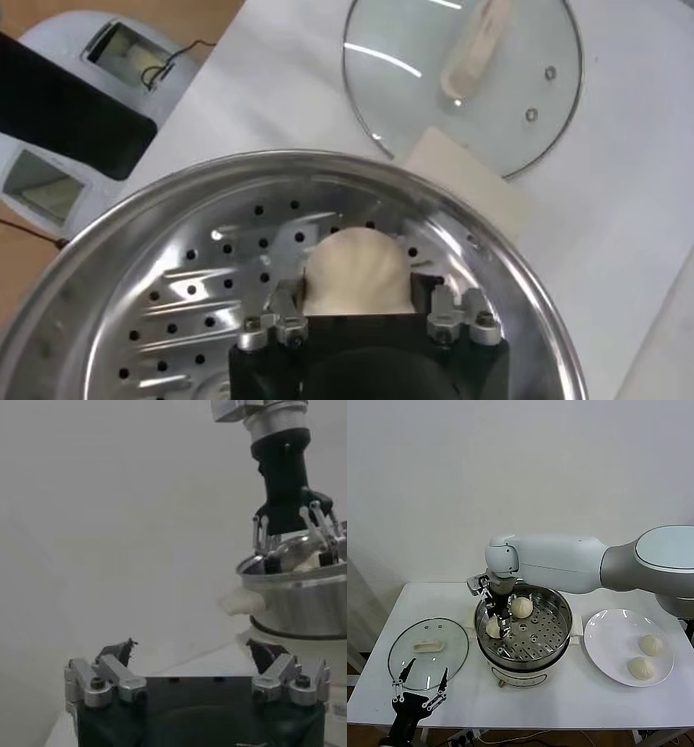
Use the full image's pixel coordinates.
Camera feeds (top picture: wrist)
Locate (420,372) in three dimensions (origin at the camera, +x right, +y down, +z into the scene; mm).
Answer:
(25, 58, 125)

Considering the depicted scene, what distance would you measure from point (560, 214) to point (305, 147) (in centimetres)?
30.6

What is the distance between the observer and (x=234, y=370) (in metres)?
0.14

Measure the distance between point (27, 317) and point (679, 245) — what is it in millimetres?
608

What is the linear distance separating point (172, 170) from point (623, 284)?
0.54 m

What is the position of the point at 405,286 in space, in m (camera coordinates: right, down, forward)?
(0.036, 0.051, 0.231)

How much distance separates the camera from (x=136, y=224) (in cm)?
20.6

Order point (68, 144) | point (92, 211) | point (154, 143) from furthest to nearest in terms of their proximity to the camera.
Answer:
point (92, 211), point (68, 144), point (154, 143)

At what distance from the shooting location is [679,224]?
0.43 metres

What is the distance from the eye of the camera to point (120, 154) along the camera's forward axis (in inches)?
32.38

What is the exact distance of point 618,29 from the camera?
435 millimetres

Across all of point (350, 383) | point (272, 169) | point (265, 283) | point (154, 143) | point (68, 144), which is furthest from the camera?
point (68, 144)

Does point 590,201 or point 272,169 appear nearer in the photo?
point 272,169

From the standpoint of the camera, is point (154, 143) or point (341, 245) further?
point (154, 143)

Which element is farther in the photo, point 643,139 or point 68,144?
point 68,144

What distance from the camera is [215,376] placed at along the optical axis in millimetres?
242

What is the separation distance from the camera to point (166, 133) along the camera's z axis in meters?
0.39

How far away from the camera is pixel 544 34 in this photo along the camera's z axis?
1.395 ft

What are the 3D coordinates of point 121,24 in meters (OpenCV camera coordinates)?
(-0.576, -0.459, 0.894)

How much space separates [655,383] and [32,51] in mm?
1067

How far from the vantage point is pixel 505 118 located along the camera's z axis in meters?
0.42

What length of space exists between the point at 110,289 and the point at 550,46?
50.2 centimetres

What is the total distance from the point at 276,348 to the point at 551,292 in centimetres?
37.7
